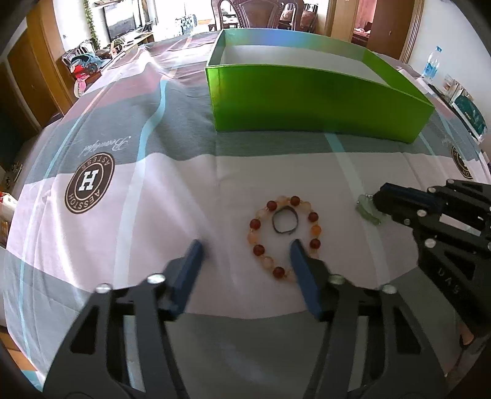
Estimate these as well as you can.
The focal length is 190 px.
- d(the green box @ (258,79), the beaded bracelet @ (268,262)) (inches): 5.5
